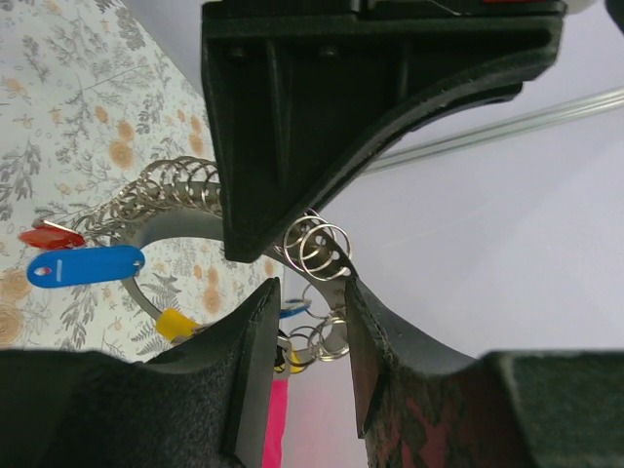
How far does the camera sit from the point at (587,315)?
63.8 cm

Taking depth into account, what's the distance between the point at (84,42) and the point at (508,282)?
78.1 cm

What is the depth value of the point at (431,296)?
76.0 cm

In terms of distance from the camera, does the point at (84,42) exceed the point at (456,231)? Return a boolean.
false

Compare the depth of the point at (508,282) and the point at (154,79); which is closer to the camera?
the point at (154,79)

